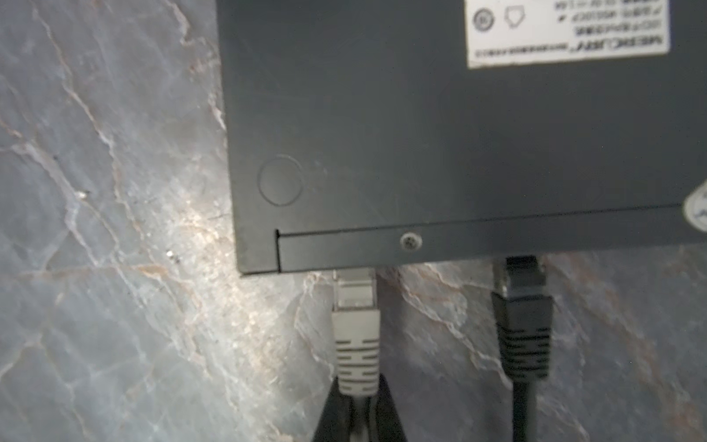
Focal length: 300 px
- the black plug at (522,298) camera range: 0.08 m
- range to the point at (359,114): 0.07 m
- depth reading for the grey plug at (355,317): 0.08 m
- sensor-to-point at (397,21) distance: 0.07 m
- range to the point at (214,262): 0.10 m
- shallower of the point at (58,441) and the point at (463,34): the point at (463,34)
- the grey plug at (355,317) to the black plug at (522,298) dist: 0.05 m
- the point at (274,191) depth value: 0.07 m
